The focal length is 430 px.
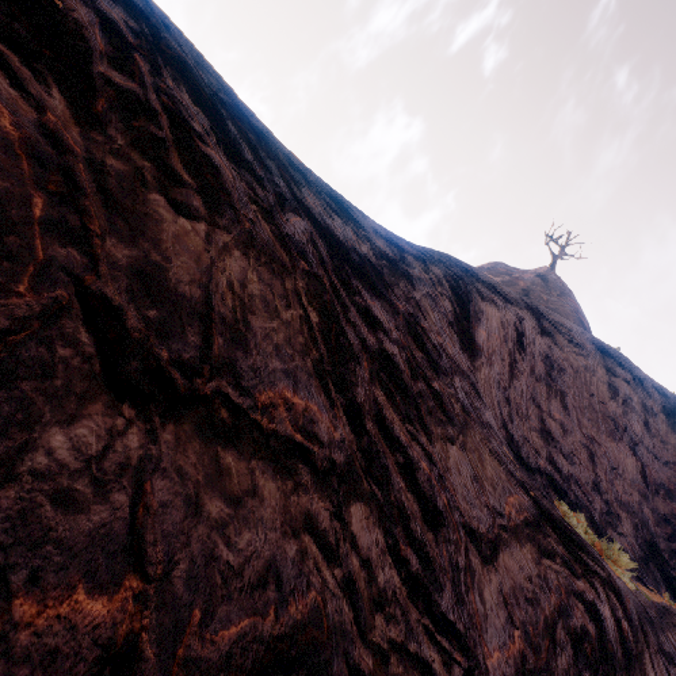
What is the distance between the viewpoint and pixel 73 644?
890mm

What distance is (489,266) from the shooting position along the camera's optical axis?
28009 mm

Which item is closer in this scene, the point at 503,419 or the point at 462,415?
the point at 462,415

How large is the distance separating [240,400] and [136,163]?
1.02 meters

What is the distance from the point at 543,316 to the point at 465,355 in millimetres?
7089

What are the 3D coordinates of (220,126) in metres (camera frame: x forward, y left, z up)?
(2.64, 0.73, 1.32)

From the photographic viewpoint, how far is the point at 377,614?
1.96m

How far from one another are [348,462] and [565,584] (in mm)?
2849

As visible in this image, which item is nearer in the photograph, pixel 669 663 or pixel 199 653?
pixel 199 653

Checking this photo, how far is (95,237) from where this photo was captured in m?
1.34

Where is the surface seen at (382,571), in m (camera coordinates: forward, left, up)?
(2.15, -0.22, -1.11)

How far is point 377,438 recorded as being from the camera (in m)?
2.71

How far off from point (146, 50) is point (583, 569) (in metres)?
5.31

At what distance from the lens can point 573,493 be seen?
9209 millimetres

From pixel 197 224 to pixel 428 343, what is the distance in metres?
3.48

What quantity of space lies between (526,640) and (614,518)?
8565 millimetres

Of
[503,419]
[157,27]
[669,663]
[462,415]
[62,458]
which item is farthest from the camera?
[503,419]

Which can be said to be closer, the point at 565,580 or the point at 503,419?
the point at 565,580

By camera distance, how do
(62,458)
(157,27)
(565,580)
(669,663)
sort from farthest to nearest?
(669,663) → (565,580) → (157,27) → (62,458)

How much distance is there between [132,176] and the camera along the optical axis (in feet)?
5.35

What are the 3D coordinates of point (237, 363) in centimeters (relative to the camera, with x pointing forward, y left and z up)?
(175, 40, -10)

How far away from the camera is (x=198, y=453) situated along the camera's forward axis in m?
1.39

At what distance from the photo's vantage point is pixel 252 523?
1.47 m
